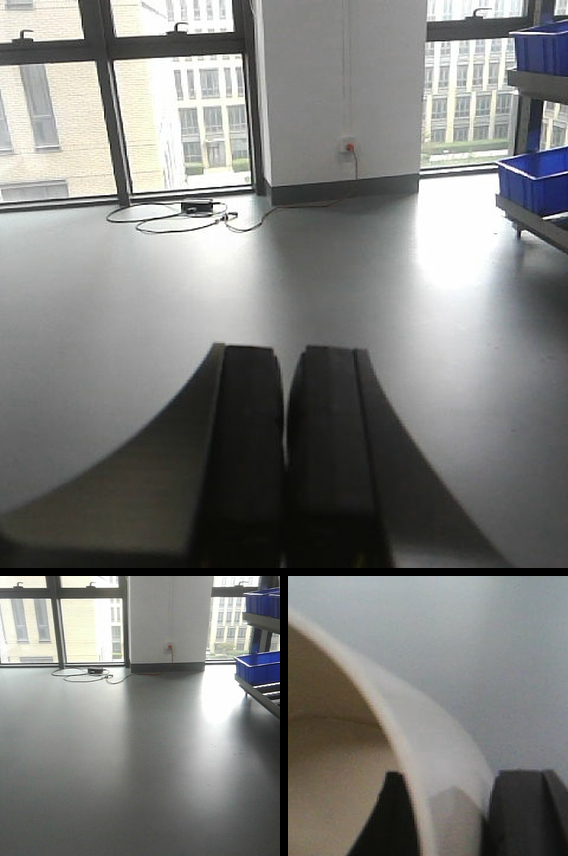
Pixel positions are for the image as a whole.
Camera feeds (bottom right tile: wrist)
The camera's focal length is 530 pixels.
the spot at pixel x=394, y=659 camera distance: 1.76 meters
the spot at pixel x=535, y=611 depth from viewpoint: 1.88 meters
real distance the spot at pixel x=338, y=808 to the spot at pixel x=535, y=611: 1.81 meters
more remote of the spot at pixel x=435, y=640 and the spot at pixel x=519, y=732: the spot at pixel x=435, y=640
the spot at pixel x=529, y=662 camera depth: 1.68 meters
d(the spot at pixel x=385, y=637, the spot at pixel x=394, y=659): 0.13 meters
